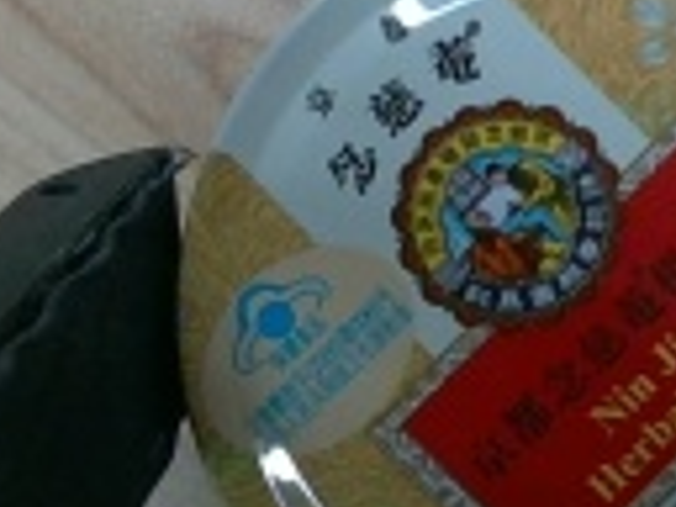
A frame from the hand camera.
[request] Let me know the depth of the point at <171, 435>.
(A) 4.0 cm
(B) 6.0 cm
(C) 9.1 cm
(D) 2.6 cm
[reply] (C) 9.1 cm
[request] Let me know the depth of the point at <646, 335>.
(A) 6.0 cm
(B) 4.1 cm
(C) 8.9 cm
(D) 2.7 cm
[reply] (C) 8.9 cm
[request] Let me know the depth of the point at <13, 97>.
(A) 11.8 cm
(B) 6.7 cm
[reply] (A) 11.8 cm
